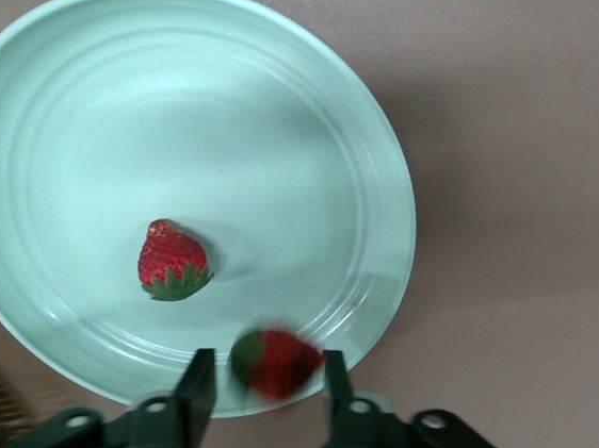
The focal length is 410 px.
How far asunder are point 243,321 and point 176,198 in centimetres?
7.2

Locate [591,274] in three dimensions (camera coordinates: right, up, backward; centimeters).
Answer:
(14.3, -2.5, -20.3)

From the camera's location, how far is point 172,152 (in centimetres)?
18.1

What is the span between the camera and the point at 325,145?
0.176 meters

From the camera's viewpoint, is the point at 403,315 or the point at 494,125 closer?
the point at 494,125

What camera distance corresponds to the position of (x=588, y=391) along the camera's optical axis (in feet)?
0.761

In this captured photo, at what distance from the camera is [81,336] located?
0.684ft

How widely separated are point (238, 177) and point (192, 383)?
0.294 feet

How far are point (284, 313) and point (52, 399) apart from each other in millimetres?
159

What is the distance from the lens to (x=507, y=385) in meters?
0.233

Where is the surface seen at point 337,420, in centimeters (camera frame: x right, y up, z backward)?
(1.0, -5.2, -11.1)

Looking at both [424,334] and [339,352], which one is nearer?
[339,352]

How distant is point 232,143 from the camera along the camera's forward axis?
17.9cm

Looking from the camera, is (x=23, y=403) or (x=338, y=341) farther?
(x=23, y=403)

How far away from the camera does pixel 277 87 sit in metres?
0.167

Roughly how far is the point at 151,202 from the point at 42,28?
0.262 ft

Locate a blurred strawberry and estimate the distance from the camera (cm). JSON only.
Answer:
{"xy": [275, 363], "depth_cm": 15.3}

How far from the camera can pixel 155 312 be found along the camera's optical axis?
0.212 metres
